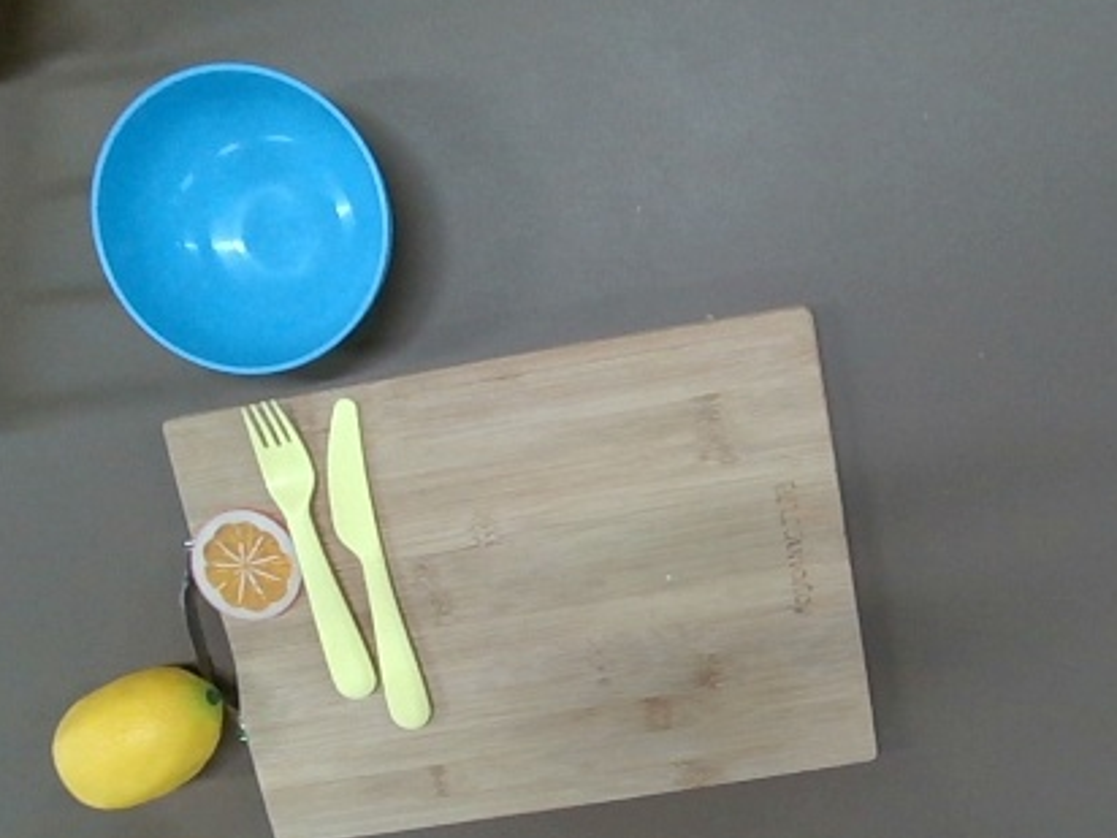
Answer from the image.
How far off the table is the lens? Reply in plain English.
The camera is at 20.8 inches.
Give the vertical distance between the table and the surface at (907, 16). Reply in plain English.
It's 0.0 inches up.
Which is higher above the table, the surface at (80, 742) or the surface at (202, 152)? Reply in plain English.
It's the surface at (80, 742).
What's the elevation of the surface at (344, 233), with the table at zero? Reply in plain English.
Its height is 0.7 inches.
